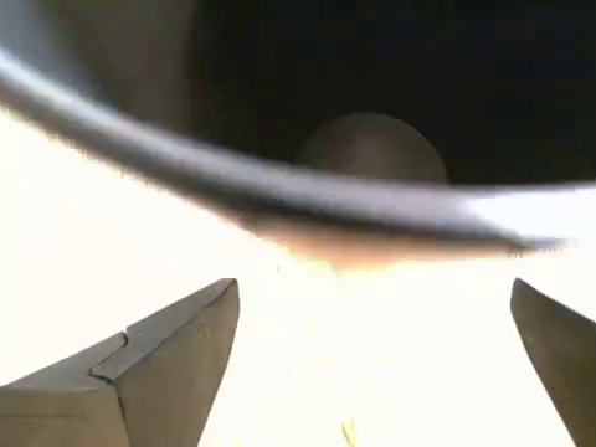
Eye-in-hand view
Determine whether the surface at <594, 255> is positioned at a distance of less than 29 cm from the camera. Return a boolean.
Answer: true
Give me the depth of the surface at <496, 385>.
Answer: Somewhere near 12.9 cm.
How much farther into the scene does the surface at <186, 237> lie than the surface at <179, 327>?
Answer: Roughly 7.8 cm.
